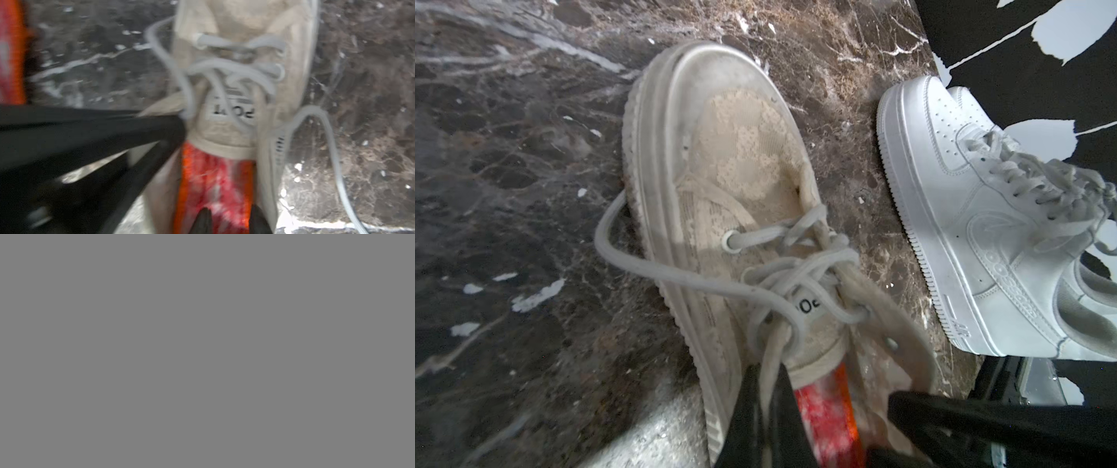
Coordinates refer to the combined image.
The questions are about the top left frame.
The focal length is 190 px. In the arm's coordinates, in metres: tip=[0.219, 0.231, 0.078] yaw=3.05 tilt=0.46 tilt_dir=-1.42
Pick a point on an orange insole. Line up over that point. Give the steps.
Orange insole: pixel (216, 183)
Where the gripper would land: (233, 192)
Gap right in the picture ≈ -0.012 m
Gap up in the picture ≈ 0.005 m
Picture right, in the arm's axes = (cos(yaw), sin(yaw)) = (cos(3.05), sin(3.05)) = (-0.996, 0.091)
Picture up, in the arm's axes = (-sin(yaw), cos(yaw)) = (-0.091, -0.996)
Move = gap right * picture right + gap up * picture up = -0.012 * (-0.996, 0.091) + 0.005 * (-0.091, -0.996) = (0.011, -0.006) m
New position = tip + move = (0.219, 0.231) + (0.011, -0.006) = (0.230, 0.225) m
Distance to move = sqrt(0.011^2 + (-0.006)^2) = 0.013 m
Lined up before moving (within 0.02 m)? 0.013 < 0.02, so yes
